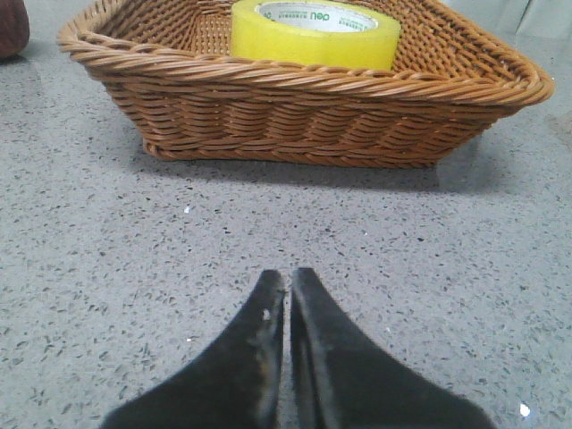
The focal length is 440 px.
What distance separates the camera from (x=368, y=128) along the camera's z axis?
22.6 cm

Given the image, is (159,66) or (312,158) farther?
(312,158)

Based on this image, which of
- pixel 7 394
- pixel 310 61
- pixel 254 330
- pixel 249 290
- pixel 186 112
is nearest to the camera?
pixel 254 330

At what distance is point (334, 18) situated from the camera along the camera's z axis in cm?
32.4

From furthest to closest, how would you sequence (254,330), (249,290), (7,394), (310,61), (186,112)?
(310,61), (186,112), (249,290), (7,394), (254,330)

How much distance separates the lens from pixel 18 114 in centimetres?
27.1

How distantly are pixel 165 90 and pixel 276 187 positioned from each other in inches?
2.97

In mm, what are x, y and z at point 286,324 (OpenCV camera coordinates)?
(0, 26, 91)

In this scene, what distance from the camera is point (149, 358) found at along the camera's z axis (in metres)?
0.147

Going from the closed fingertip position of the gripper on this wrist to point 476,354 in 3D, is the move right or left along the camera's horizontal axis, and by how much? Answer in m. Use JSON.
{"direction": "right", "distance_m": 0.070}

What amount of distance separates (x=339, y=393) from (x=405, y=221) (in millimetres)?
175

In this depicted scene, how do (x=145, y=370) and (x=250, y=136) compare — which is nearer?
(x=145, y=370)

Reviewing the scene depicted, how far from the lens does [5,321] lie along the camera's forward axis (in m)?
0.153

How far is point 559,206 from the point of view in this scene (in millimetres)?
251

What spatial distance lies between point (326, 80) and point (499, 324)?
12.2 centimetres

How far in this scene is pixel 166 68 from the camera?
0.605ft

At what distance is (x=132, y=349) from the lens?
149 mm

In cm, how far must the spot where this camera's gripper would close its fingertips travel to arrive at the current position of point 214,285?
6.6

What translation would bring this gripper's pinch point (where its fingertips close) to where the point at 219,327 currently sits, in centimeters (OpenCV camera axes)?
(-2.4, 1.4, 4.3)

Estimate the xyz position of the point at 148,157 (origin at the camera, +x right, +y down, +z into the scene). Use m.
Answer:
(-0.077, -0.022, 0.248)

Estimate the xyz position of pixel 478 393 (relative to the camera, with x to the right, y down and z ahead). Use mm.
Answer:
(64, 66, 149)

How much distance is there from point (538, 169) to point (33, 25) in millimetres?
441

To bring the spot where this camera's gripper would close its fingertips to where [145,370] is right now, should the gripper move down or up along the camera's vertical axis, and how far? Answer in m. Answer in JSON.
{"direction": "down", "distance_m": 0.023}

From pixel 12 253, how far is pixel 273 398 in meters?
0.162

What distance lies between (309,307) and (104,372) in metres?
0.089

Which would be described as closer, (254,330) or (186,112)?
(254,330)

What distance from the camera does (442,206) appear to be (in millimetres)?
238
